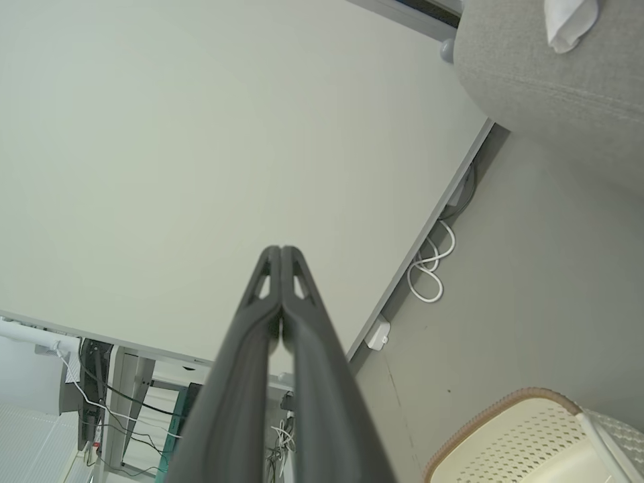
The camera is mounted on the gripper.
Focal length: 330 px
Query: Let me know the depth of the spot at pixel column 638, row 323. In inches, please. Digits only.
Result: 18.0
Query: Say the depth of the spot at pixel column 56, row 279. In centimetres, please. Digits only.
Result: 76.4
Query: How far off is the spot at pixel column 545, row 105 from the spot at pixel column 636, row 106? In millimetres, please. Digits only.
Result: 85
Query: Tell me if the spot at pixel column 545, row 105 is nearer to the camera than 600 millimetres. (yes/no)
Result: Yes
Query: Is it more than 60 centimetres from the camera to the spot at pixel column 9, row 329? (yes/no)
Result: Yes
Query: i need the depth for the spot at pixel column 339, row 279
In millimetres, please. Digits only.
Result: 880
